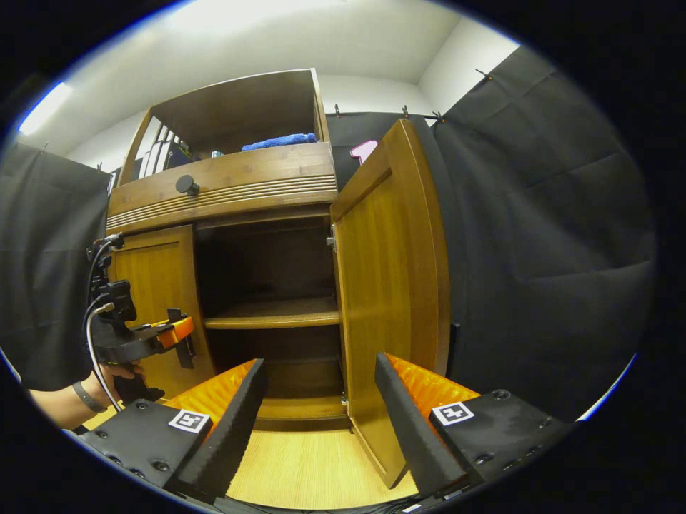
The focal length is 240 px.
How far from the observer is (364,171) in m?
0.194

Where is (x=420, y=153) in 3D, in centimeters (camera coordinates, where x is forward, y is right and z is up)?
(12.0, 4.9, 7.1)

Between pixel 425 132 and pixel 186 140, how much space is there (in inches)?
41.75

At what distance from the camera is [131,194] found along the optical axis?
29.8cm

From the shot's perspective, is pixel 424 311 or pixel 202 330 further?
pixel 202 330

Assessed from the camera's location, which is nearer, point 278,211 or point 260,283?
point 278,211

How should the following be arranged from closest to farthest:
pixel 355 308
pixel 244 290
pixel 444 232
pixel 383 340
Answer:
pixel 444 232, pixel 383 340, pixel 355 308, pixel 244 290

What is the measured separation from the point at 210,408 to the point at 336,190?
1.277 feet

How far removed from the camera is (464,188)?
2.962 ft

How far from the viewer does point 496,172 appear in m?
0.737

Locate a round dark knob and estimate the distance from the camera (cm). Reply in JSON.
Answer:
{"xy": [186, 185], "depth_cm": 32.5}

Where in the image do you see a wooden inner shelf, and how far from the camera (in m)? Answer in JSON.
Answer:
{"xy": [277, 313], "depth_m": 0.438}

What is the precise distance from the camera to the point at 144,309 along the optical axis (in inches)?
11.93

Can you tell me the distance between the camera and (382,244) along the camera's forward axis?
189 mm

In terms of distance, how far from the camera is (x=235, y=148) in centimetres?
73.4

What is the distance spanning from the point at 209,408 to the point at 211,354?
0.355 m

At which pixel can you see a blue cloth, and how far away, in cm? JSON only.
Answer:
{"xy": [280, 142], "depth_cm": 42.0}

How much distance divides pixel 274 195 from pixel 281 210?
0.110ft

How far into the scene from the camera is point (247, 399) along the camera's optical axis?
0.278 ft

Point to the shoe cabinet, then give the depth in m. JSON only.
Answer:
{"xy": [226, 193], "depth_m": 0.366}

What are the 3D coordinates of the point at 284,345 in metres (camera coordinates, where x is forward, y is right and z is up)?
(0.701, -0.192, -0.342)
